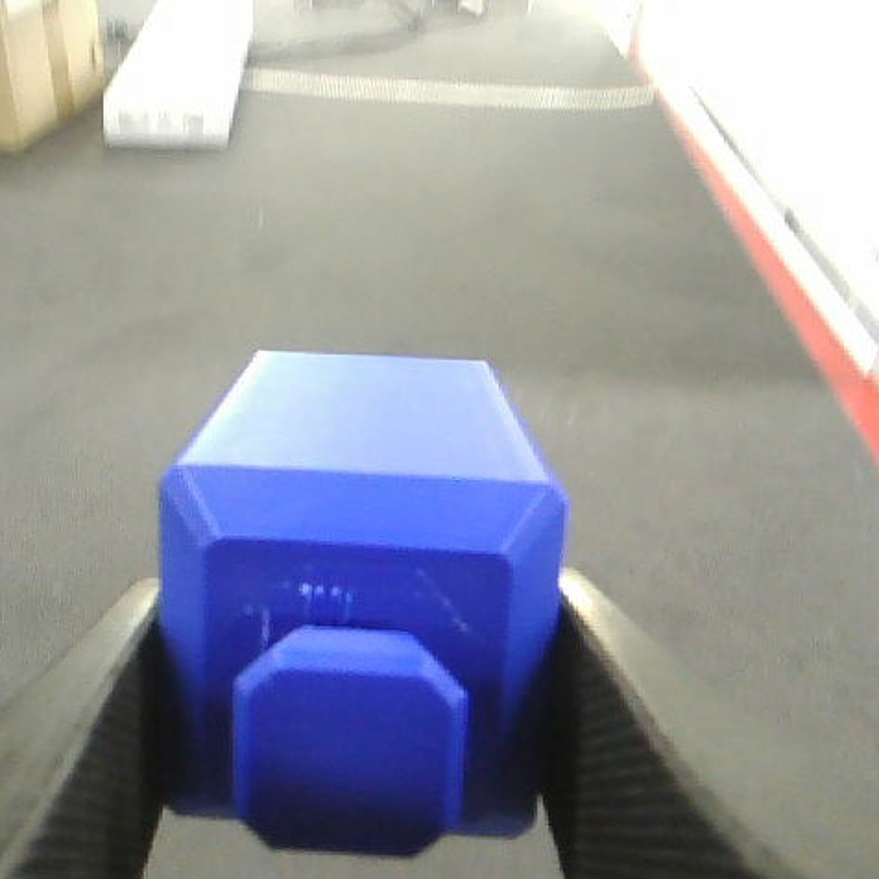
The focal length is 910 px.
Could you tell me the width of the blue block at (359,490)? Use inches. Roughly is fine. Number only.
2

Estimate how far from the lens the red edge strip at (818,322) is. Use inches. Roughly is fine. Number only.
29

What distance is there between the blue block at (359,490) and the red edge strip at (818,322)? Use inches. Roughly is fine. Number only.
29

